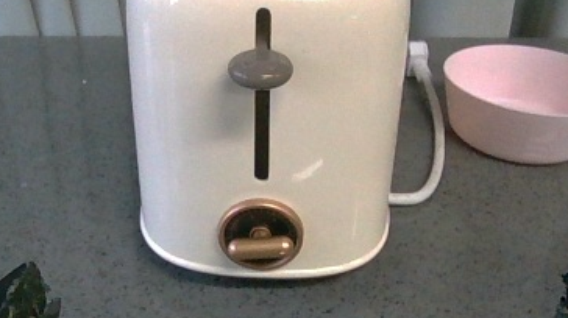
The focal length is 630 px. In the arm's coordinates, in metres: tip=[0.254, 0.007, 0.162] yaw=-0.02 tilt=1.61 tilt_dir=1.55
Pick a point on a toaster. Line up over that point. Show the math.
Toaster: at (267, 44)
Going straight down, the gripper lands: below the image
Offset right in the image ≈ 0.004 m
Offset up in the image ≈ 0.155 m
Image right, in the arm's axes = (cos(yaw), sin(yaw)) = (cos(-0.02), sin(-0.02)) = (1.000, -0.020)
Image up, in the arm's axes = (-sin(yaw), cos(yaw)) = (0.020, 1.000)
Move = offset right × image right + offset up × image up = 0.004 × (1.000, -0.020) + 0.155 × (0.020, 1.000) = (0.007, 0.155) m
New position = tip + move = (0.254, 0.007) + (0.007, 0.155) = (0.261, 0.162) m
Length of the move = √(0.007² + 0.155²) = 0.155 m
Lined up to begin with (within 0.02 m)? 0.155 ≥ 0.02, so no
